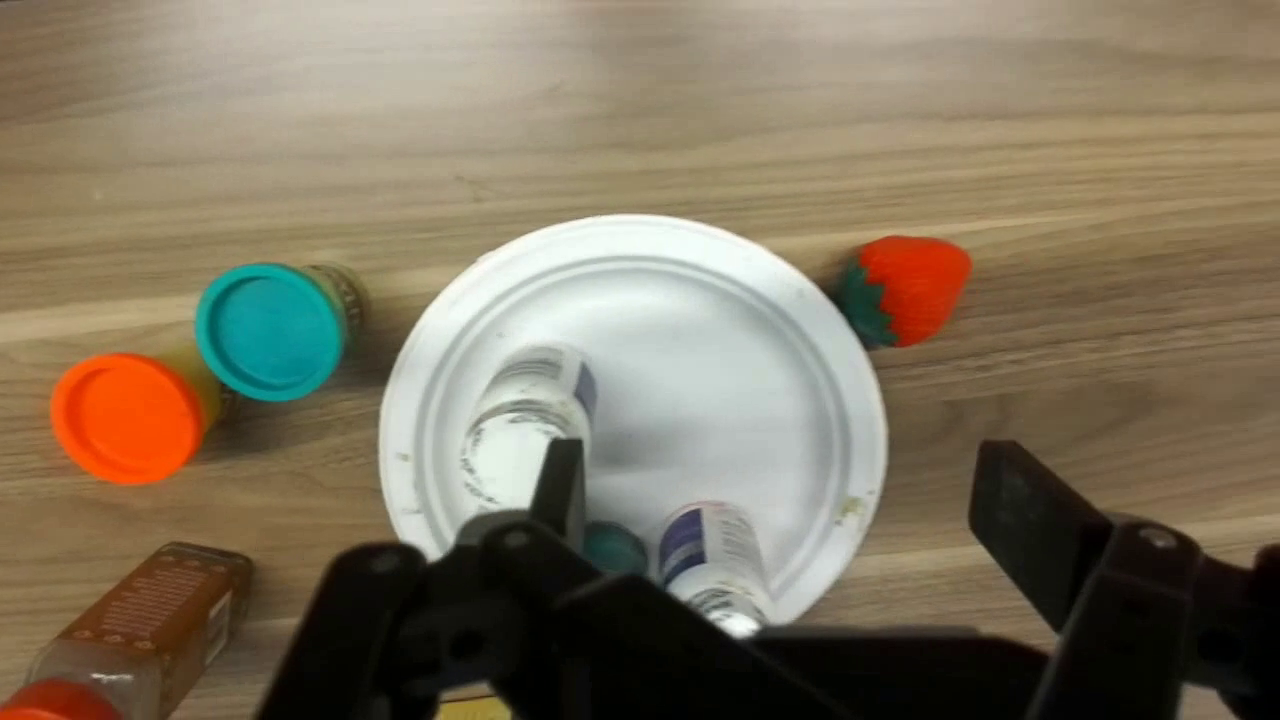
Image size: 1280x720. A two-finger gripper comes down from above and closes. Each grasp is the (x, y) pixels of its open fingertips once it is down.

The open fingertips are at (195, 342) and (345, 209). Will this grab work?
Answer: No

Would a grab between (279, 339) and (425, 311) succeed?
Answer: No

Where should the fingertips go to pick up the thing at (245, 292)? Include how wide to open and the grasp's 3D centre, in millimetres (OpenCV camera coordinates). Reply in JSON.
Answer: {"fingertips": [[250, 234], [352, 392]], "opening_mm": 72, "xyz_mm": [-135, -20, 292]}

